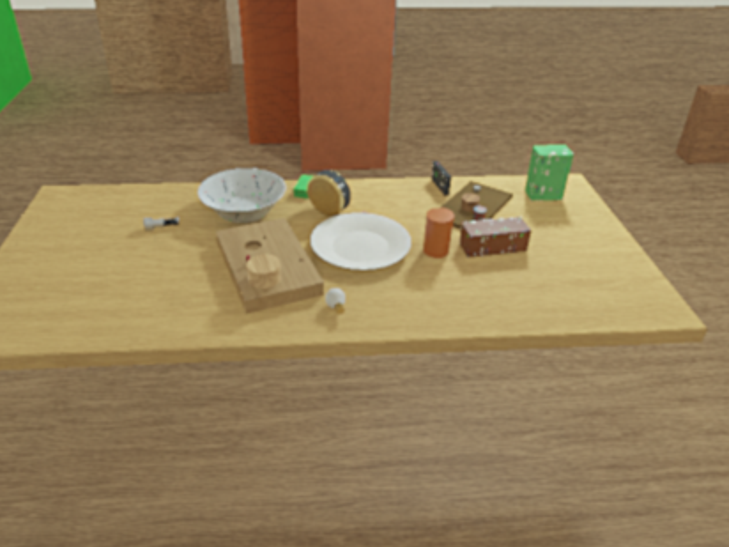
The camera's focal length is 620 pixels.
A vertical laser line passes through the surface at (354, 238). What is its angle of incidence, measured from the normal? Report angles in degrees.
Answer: Approx. 2°
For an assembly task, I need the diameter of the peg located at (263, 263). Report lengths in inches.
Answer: Approx. 2.0in
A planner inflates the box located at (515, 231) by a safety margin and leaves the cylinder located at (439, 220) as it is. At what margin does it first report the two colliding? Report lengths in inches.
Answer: Approx. 0.9in
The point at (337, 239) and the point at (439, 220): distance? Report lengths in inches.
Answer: Approx. 7.6in
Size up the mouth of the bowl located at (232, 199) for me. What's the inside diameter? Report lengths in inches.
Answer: Approx. 6.4in
